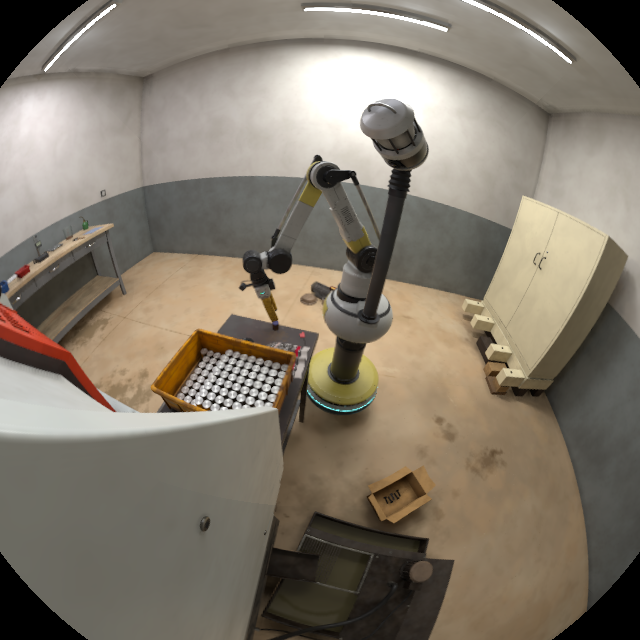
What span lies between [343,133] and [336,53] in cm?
105.9

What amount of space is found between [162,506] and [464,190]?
316.1 cm

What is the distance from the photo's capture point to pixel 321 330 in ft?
6.91

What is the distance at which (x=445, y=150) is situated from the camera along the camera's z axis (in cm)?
191.8

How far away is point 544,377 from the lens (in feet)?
4.74

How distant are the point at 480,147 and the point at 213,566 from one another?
3345mm

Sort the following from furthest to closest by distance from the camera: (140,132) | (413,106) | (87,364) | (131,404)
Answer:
(140,132)
(413,106)
(87,364)
(131,404)

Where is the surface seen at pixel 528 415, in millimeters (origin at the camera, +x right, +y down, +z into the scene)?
(1865, 854, 1428)

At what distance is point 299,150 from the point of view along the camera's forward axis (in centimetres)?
219.8

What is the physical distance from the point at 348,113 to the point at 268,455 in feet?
9.50

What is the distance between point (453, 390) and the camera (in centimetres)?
166.5

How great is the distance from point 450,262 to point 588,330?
193.9 cm

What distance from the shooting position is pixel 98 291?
1.84 metres

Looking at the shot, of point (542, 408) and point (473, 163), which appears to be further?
point (473, 163)

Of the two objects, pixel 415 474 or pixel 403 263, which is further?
pixel 403 263

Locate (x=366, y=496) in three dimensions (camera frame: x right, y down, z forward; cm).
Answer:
(25.4, 96.3, 103.5)

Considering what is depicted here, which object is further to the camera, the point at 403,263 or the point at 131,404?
the point at 403,263

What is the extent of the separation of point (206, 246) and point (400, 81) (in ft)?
10.85

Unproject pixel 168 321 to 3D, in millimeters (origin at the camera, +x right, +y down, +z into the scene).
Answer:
(-1460, 14, 1977)

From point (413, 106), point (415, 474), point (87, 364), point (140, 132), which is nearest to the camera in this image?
point (415, 474)

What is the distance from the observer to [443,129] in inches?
69.63

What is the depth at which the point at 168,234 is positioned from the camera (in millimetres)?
3017

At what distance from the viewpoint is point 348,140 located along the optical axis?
81.27 inches
